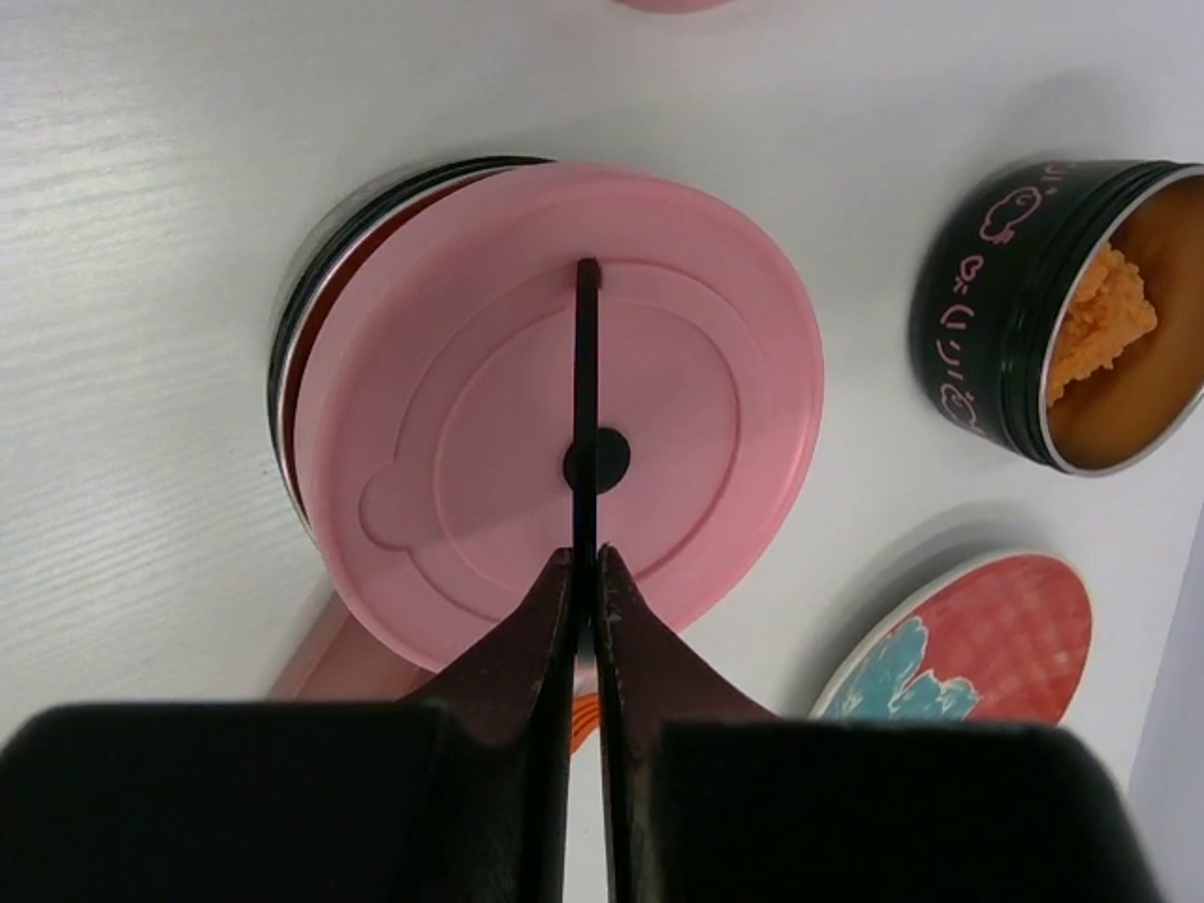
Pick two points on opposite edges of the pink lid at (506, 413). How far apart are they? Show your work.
True span: about 11.8 cm
Endpoints: (293, 448), (821, 362)
Span in pixels = sqrt((821 - 293)^2 + (448 - 362)^2) = 535 px
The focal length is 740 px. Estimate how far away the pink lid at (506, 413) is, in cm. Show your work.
Distance = focal length * true span / span in pixels = 740 * 11.8 / 535 = 16.3 cm
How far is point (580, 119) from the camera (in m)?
0.219
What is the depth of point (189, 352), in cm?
19.9
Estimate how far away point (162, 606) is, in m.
0.221
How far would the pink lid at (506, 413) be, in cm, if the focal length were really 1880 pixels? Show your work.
Distance = focal length * true span / span in pixels = 1880 * 11.8 / 535 = 41.5 cm
